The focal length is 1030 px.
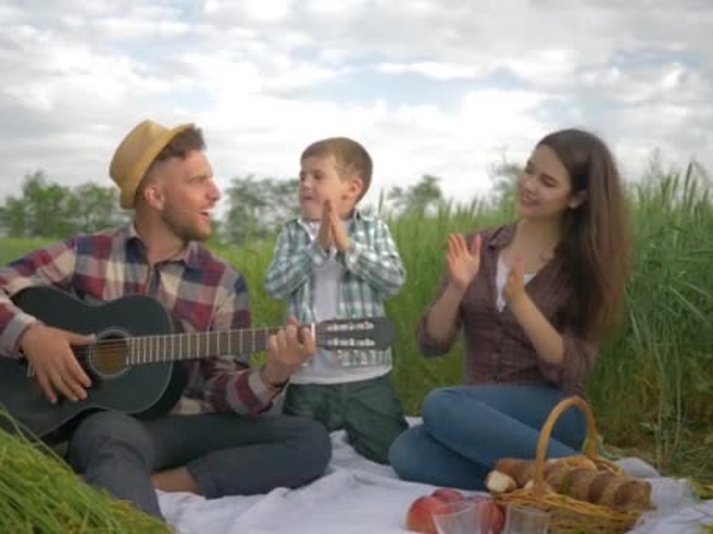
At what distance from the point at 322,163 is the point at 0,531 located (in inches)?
89.4

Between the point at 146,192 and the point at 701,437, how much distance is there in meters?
2.96

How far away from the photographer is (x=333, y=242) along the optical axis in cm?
411

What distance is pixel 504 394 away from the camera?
152 inches

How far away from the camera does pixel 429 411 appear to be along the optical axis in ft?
12.8

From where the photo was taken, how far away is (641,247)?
537 centimetres

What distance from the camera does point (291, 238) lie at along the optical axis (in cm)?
444

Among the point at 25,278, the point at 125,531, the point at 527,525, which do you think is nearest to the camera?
the point at 125,531

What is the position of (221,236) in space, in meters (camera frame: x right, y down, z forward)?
(-1.16, -0.26, 8.79)

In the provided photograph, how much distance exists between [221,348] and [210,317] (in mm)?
300

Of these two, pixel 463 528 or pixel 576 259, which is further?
pixel 576 259

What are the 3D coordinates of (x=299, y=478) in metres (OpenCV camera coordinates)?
(-0.22, 0.81, 3.92)

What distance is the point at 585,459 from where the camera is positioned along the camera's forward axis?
334 centimetres

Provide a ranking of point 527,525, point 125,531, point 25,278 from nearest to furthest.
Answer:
point 125,531
point 527,525
point 25,278

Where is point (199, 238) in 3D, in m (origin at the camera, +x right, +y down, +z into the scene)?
(-0.59, -0.11, 3.82)

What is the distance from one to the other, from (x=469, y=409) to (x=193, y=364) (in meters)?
1.05

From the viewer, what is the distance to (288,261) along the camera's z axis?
13.9 ft

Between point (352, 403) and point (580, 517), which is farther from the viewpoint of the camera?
point (352, 403)

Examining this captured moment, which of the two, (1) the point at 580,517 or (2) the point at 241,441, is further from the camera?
(2) the point at 241,441

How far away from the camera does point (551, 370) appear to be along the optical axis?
378 cm

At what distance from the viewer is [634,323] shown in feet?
15.4

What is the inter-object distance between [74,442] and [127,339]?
0.40m

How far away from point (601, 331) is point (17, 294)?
87.1 inches
